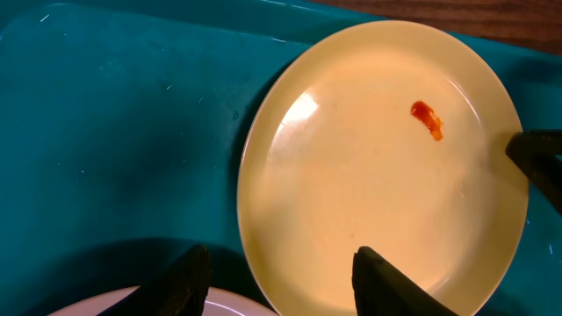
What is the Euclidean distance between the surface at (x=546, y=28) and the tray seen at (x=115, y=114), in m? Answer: Approximately 0.302 m
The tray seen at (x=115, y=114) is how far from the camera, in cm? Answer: Approximately 13.8 cm
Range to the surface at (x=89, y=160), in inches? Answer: Approximately 5.3 in
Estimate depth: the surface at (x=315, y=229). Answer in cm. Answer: Approximately 16.4 cm
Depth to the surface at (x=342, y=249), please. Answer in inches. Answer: Approximately 6.6 in
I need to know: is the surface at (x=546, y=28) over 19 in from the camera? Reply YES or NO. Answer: NO
